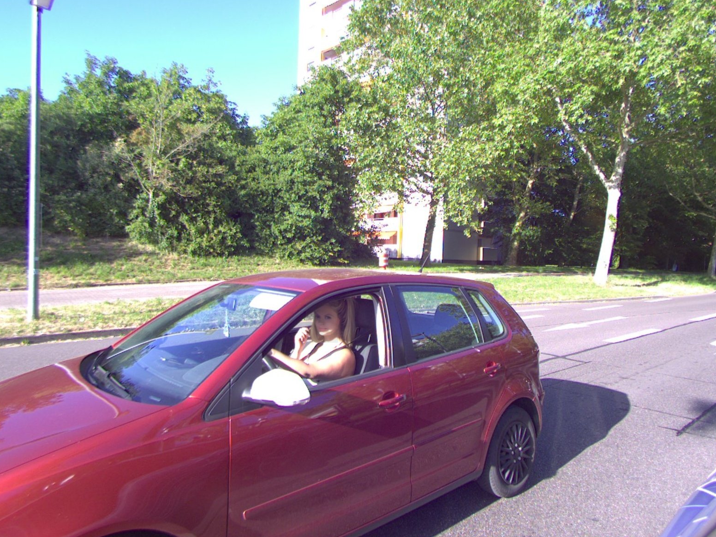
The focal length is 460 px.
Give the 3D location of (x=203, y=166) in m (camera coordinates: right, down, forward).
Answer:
(-6.71, -4.26, 19.60)

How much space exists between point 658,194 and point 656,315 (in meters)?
36.0

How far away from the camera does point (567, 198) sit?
4007cm

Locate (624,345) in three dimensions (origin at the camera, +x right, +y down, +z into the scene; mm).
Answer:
(5084, 1408, 8935)

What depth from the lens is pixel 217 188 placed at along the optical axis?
2079 centimetres

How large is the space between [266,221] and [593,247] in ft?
105

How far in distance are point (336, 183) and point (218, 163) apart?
6.09 m

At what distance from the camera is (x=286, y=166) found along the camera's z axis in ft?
76.1

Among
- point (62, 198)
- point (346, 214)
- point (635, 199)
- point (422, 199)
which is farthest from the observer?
point (635, 199)

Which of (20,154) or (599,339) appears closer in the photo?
(599,339)

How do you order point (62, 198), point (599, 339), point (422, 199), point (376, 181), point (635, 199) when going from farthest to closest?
point (635, 199), point (422, 199), point (376, 181), point (62, 198), point (599, 339)

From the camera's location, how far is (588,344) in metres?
8.76

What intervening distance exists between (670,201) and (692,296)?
109ft

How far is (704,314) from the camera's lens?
13.9 m

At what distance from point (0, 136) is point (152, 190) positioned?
24.9 feet

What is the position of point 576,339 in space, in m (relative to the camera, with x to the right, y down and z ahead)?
(4.35, 1.35, 9.28)

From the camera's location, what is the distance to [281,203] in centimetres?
2214

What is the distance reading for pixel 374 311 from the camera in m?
4.07

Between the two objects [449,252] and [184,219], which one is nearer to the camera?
[184,219]

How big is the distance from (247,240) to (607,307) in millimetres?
14646

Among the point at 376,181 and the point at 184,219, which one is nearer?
the point at 184,219

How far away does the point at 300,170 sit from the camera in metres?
23.1

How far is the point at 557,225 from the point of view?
132ft
